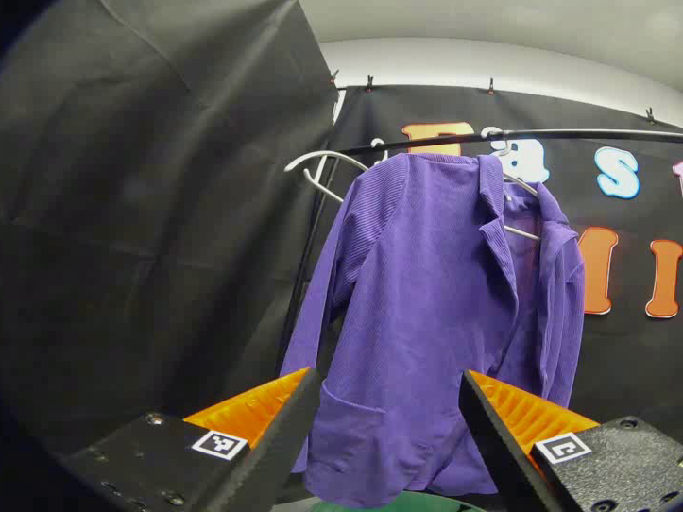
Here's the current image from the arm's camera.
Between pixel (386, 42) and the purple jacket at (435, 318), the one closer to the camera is the purple jacket at (435, 318).
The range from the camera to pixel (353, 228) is 13.5 in.
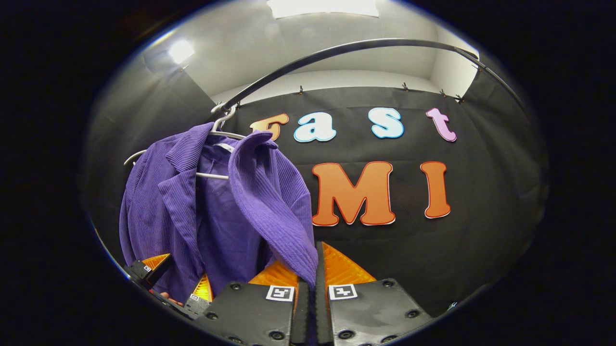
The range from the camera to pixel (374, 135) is 28.4 in.
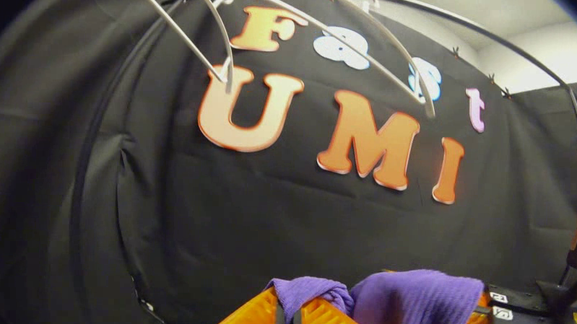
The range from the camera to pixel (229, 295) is 24.6 in.
